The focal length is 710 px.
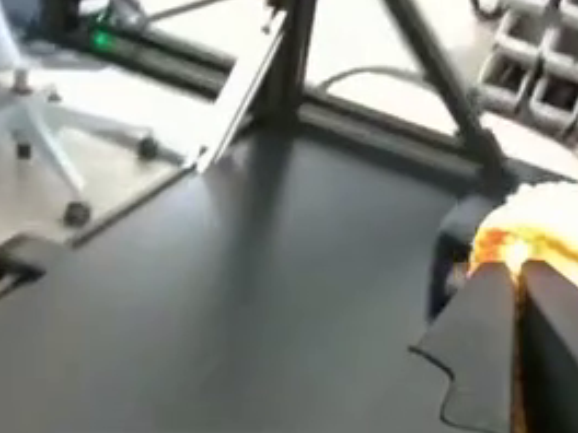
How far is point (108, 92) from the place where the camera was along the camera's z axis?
7.487ft

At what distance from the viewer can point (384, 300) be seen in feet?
1.567

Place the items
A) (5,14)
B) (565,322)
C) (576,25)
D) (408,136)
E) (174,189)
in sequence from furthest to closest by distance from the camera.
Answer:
(576,25)
(5,14)
(408,136)
(174,189)
(565,322)

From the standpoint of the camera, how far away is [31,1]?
5.460 ft

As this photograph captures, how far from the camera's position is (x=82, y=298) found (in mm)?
451

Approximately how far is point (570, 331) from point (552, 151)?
642 mm

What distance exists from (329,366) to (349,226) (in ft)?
0.480

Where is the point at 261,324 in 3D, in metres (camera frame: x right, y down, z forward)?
(-0.014, 0.065, 0.447)

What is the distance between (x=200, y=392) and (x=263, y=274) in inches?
4.18

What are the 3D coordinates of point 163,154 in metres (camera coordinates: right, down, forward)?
(-0.341, -0.180, 2.113)

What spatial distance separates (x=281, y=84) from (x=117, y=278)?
0.259 metres

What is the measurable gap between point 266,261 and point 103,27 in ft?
1.202

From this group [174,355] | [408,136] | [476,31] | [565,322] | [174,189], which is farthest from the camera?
[476,31]

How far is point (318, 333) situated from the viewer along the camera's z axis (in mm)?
447

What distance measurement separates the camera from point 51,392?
15.46 inches

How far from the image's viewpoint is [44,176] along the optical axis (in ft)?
6.601

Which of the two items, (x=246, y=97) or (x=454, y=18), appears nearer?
(x=246, y=97)

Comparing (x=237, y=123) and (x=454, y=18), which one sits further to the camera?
(x=454, y=18)

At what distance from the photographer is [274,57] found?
0.630m

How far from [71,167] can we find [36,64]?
14.15 inches

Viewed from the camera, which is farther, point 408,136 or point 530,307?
point 408,136

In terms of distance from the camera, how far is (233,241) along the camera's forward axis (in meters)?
0.512

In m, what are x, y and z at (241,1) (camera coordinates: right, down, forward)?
(-0.204, -0.986, 3.295)
